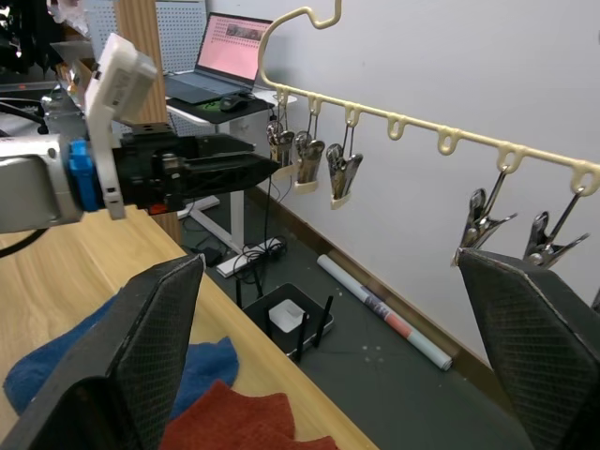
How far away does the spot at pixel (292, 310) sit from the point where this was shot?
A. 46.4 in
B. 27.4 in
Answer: A
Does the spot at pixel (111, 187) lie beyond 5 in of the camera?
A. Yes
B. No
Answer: A
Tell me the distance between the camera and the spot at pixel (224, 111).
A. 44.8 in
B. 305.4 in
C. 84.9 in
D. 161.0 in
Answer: A
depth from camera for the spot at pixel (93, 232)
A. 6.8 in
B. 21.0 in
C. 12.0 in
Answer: B
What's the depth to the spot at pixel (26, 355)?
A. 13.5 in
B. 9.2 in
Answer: A
